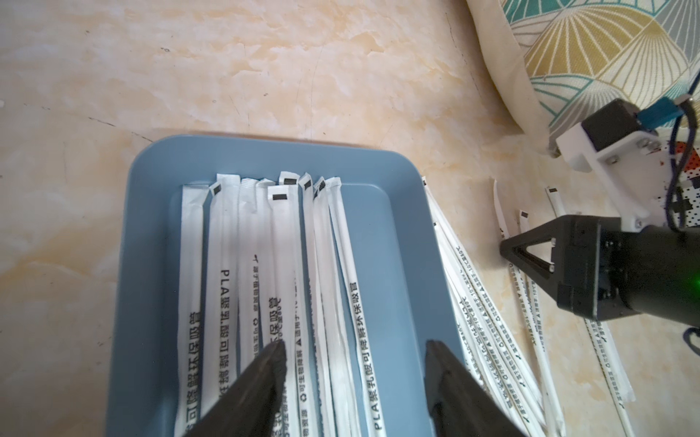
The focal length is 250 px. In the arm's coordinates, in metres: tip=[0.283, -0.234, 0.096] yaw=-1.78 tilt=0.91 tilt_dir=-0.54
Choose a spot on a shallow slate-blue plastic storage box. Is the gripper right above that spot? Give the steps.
Shallow slate-blue plastic storage box: pixel (409, 316)
Going straight down, the gripper lands at: (308, 340)
Offset right in the picture ≈ 0.082 m
Offset up in the picture ≈ 0.014 m
Picture right, in the arm's axes = (cos(yaw), sin(yaw)) = (cos(-1.78), sin(-1.78)) = (-0.208, -0.978)
Picture up, in the arm's axes = (-sin(yaw), cos(yaw)) = (0.978, -0.208)
Move = offset right × picture right + offset up × picture up = 0.082 × (-0.208, -0.978) + 0.014 × (0.978, -0.208) = (-0.003, -0.083) m
New position = tip + move = (0.283, -0.234) + (-0.003, -0.083) = (0.280, -0.317) m
Distance to move = √((-0.003)² + (-0.083)²) = 0.083 m
Lined up (within 0.02 m)? 0.083 ≥ 0.02, so no
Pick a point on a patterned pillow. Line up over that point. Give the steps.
Patterned pillow: pixel (603, 50)
Going straight down, the gripper lands at: (308, 340)
Offset right in the picture ≈ 0.219 m
Offset up in the picture ≈ 0.216 m
Picture right, in the arm's axes = (cos(yaw), sin(yaw)) = (cos(-1.78), sin(-1.78)) = (-0.208, -0.978)
Picture up, in the arm's axes = (-sin(yaw), cos(yaw)) = (0.978, -0.208)
Move = offset right × picture right + offset up × picture up = 0.219 × (-0.208, -0.978) + 0.216 × (0.978, -0.208) = (0.166, -0.259) m
New position = tip + move = (0.283, -0.234) + (0.166, -0.259) = (0.449, -0.493) m
Distance to move = √(0.166² + (-0.259)²) = 0.308 m
Lined up before moving (within 0.02 m)? 0.308 ≥ 0.02, so no
